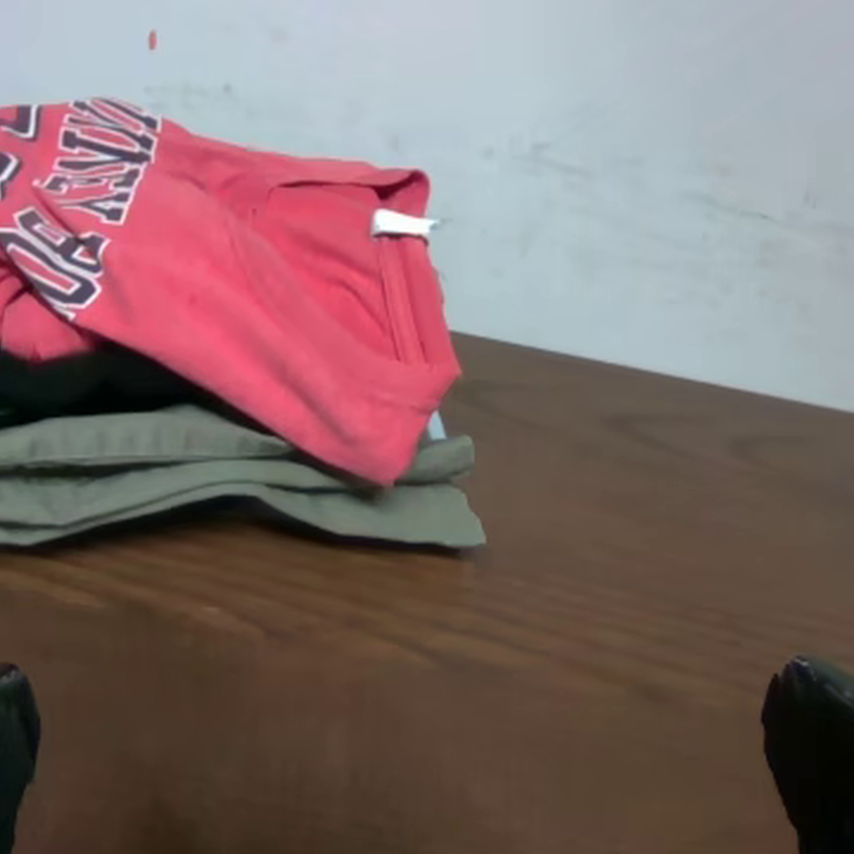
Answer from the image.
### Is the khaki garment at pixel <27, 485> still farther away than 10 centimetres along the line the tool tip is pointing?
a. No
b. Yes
b.

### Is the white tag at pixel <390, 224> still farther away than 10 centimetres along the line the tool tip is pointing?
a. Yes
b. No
a.

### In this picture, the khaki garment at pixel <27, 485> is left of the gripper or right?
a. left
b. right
a.

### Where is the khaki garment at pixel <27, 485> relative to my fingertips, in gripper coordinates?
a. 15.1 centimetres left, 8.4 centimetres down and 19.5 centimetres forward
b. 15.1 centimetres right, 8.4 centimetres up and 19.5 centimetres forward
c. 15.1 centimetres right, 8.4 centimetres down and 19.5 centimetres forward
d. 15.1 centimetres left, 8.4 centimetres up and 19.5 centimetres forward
a.

